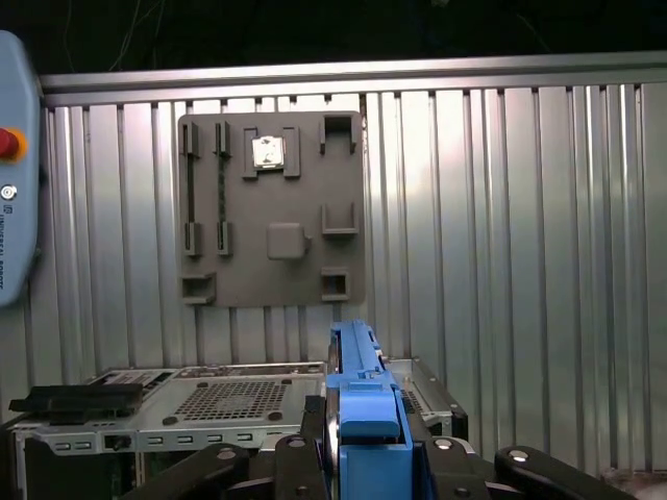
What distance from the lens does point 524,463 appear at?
4.11 inches

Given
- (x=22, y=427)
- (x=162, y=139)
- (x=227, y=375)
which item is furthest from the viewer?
(x=162, y=139)

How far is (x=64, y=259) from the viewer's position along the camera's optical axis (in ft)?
1.549

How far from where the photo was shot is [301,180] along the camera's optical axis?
0.462m

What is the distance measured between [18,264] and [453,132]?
0.501m

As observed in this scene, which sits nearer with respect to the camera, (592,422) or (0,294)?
(0,294)

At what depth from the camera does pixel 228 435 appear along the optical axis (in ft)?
0.987

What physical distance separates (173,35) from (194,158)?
1088mm

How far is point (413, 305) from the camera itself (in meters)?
0.475

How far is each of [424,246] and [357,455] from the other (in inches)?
14.90

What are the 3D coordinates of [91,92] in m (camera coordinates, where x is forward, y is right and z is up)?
(0.472, -0.281, 0.189)

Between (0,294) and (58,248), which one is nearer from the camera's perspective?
(0,294)

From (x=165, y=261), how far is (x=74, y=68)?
1.211m

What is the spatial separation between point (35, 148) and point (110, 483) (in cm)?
37.8

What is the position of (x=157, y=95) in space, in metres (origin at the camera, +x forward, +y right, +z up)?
(0.470, -0.202, 0.184)

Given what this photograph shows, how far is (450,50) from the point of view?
1.309m

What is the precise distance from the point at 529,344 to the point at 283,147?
14.18 inches

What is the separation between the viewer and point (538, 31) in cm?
130.9

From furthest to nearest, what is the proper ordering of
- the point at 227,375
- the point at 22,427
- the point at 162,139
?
the point at 162,139, the point at 227,375, the point at 22,427

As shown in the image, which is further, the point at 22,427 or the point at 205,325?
the point at 205,325

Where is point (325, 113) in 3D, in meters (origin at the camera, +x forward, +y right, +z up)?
(0.464, -0.009, 0.161)

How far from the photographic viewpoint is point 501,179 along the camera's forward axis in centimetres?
47.5

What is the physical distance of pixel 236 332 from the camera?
474 millimetres
